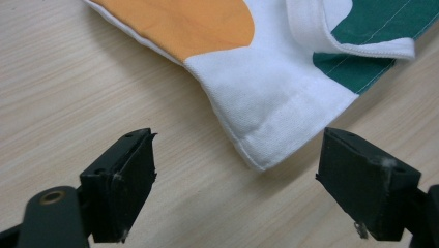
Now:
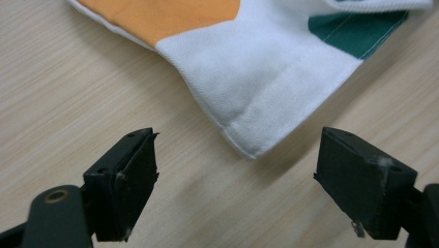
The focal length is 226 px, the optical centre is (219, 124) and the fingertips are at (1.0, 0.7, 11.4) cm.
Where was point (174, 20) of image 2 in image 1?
[198, 40]
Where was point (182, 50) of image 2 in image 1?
[208, 68]
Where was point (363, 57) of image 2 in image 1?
[359, 92]
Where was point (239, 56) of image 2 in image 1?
[255, 79]
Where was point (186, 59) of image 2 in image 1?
[211, 76]
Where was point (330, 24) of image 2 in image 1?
[331, 61]
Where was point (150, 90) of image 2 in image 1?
[165, 99]
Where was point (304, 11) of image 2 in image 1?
[311, 48]
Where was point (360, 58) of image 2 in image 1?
[357, 93]
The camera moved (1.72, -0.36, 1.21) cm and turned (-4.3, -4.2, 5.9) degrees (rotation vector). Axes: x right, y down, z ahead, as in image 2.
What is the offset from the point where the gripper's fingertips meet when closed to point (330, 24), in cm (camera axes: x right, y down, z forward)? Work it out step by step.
In image 1: (331, 61)
Lens distortion: small
Without the rotation = (331, 61) rotated by (4.3, 4.2, -5.9) degrees = (347, 26)
Shift in x = 347 − 330 = 17 px
Pixels from centre = 347 − 219 = 128 px
Depth = (focal length × move right − pixels from centre × move ahead) ÷ shift = (226 × 1.72 − 128 × 1.21) ÷ 17 = (388.72 − 154.88) ÷ 17 = 233.84 ÷ 17 = 13.8 cm
Right of the camera ≈ 6.9 cm
Down from the camera ≈ -6.2 cm
Offset = (right, down, depth) − fingertips = (6.9, -6.2, 13.8) − (1.0, 0.7, 11.4) = (5.9, -6.9, 2.4) cm
Would closing now pinch that exact spot? no
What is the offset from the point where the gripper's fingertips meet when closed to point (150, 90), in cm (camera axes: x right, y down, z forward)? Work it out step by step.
In image 1: (165, 99)
Lens distortion: small
Without the rotation = (165, 99) rotated by (4.3, 4.2, -5.9) degrees = (179, 87)
Shift in x = 179 − 150 = 29 px
Pixels from centre = 179 − 219 = -40 px
Depth = (focal length × move right − pixels from centre × move ahead) ÷ shift = (226 × 1.72 − (-40) × 1.21) ÷ 29 = (388.72 − (-48.4)) ÷ 29 = 437.12 ÷ 29 = 15.1 cm
Right of the camera = (x − centre x) × depth ÷ focal length = (150 − 219) × 15.1 ÷ 226 = -4.6 cm
Down from the camera = (y − centre y) × depth ÷ focal length = (90 − 124) × 15.1 ÷ 226 = -2.3 cm
Offset = (right, down, depth) − fingertips = (-4.6, -2.3, 15.1) − (1.0, 0.7, 11.4) = (-5.6, -3.0, 3.7) cm
Would closing now pinch that exact spot? no
